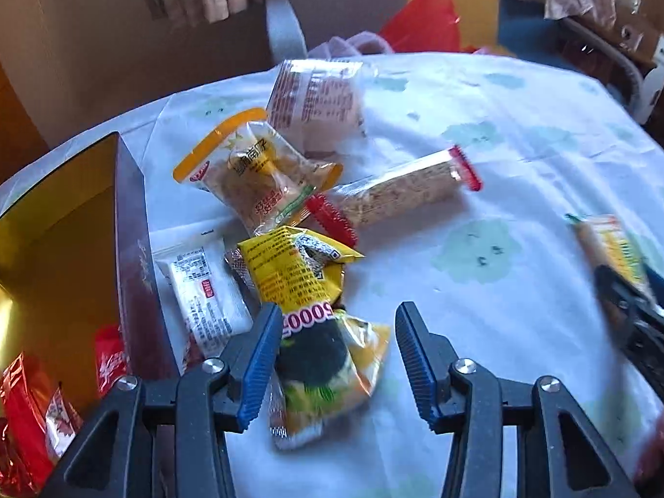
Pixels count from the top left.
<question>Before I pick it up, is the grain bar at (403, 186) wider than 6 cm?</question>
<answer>no</answer>
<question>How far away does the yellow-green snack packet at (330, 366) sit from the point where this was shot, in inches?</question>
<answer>~4.7 in</answer>
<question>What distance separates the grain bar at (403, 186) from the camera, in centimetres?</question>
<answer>~17.5 cm</answer>
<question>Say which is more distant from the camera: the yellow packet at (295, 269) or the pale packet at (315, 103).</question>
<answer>the pale packet</answer>
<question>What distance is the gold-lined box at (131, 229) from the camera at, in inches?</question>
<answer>~6.3 in</answer>
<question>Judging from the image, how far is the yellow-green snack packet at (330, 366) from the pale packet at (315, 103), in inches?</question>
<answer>~6.8 in</answer>
